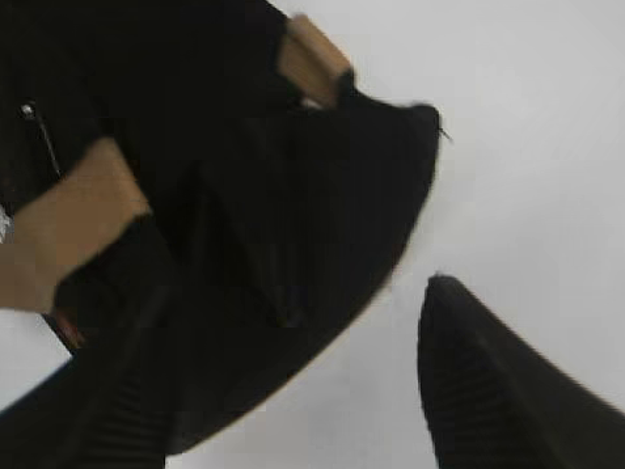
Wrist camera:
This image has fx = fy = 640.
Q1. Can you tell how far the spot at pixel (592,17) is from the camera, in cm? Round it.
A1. about 45 centimetres

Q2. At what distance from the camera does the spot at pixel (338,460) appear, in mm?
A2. about 345 millimetres

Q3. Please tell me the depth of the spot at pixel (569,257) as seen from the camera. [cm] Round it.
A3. about 39 centimetres

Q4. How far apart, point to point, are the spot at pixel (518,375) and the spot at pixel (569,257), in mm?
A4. about 332 millimetres

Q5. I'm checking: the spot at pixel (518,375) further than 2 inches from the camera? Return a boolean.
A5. true

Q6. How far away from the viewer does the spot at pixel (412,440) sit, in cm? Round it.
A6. about 35 centimetres

